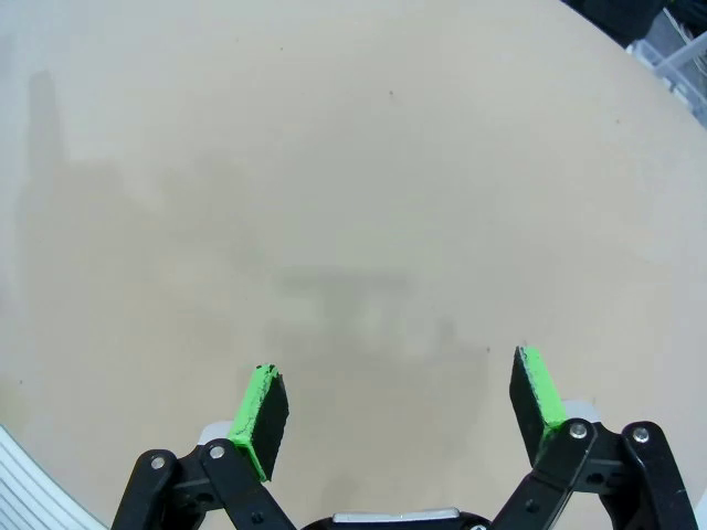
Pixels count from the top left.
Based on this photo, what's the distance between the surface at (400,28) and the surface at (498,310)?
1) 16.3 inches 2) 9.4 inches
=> 2)
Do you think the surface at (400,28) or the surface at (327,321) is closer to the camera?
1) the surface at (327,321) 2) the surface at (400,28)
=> 1)
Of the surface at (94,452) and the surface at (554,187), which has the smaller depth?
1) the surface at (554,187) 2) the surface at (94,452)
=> 2)
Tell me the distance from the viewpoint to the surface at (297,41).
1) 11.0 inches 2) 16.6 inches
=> 1)
